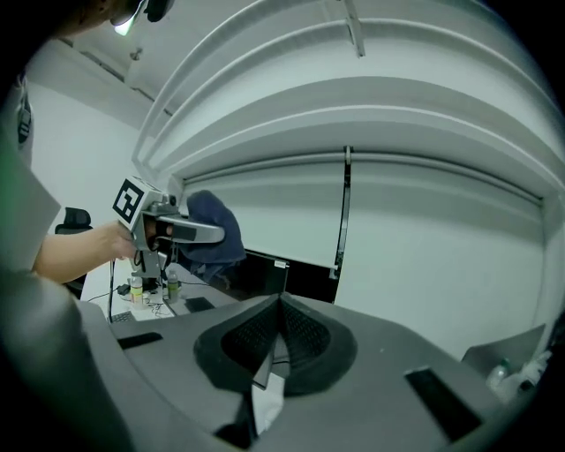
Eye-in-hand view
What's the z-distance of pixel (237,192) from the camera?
935 mm.
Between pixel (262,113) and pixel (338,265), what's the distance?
942 mm.
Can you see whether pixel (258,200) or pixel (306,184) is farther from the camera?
Pixel (258,200).
